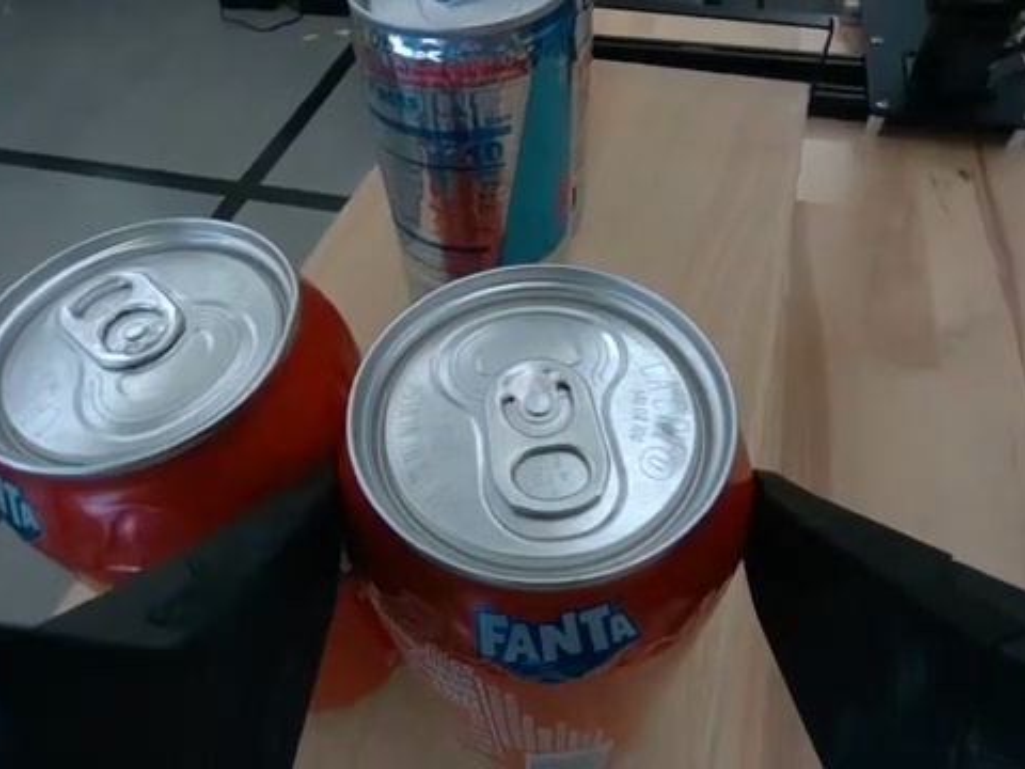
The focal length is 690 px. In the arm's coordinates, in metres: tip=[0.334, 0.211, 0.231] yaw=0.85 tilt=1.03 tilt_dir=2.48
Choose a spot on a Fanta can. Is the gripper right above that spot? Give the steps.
Fanta can: at (543, 481)
Where the gripper would land: (559, 512)
Offset right in the image ≈ -0.002 m
Offset up in the image ≈ -0.007 m (measured parallel to the ground, though from here the point appears above the landing spot)
Image right, in the arm's axes = (cos(yaw), sin(yaw)) = (cos(0.85), sin(0.85)) = (0.660, 0.751)
Image up, in the arm's axes = (-sin(yaw), cos(yaw)) = (-0.751, 0.660)
Move = offset right * image right + offset up * image up = -0.002 * (0.660, 0.751) + (-0.007) * (-0.751, 0.660) = (0.004, -0.006) m
Target = tip + move = (0.334, 0.211) + (0.004, -0.006) = (0.338, 0.205) m
Length of the move = sqrt(0.004^2 + (-0.006)^2) = 0.007 m
Lined up (within 0.02 m)? 0.007 < 0.02, so yes
